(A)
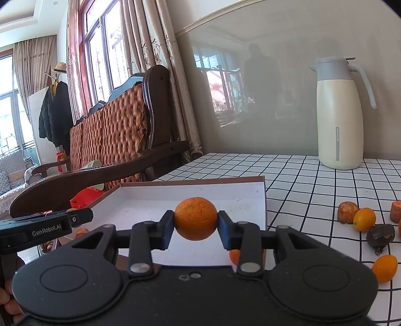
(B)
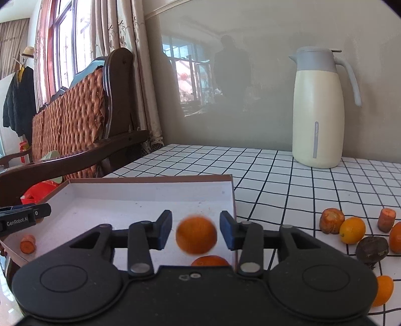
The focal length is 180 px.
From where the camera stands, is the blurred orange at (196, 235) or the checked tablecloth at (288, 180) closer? the blurred orange
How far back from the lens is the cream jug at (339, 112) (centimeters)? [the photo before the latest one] 31.5 centimeters
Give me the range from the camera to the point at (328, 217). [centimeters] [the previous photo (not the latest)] 22.5 centimeters
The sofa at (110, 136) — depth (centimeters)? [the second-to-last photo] 89.1 centimeters
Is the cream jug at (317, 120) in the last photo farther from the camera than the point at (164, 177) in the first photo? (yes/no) no
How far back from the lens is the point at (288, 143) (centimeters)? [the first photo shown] 55.5 centimeters
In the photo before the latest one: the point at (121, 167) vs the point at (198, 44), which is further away the point at (198, 44)
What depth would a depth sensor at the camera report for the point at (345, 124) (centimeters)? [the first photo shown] 31.3 centimeters
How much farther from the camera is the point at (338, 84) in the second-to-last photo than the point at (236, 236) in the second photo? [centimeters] 20.5 centimeters
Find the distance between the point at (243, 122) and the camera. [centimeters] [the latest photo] 54.7 centimeters
